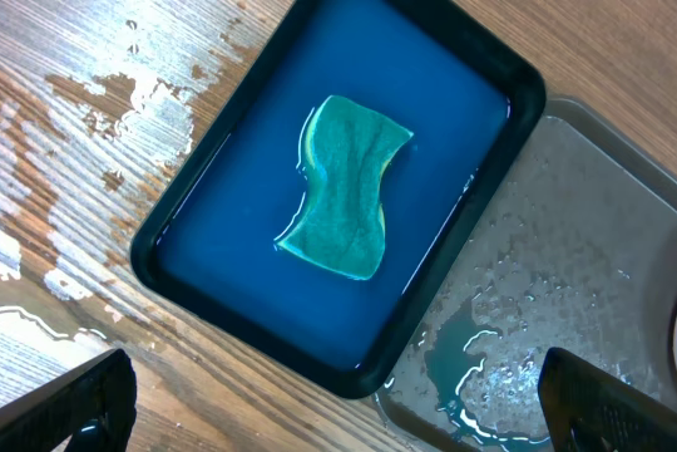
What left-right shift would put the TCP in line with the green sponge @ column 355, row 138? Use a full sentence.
To line the gripper up with the green sponge, it needs to move 1.2 cm to the right.
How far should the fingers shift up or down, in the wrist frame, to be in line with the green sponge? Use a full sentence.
The end-effector-frame vertical offset from the gripper line to the green sponge comes out to 0.4 cm up.
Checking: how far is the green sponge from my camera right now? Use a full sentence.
Along the camera's viewing axis, the green sponge is 27.6 cm out.
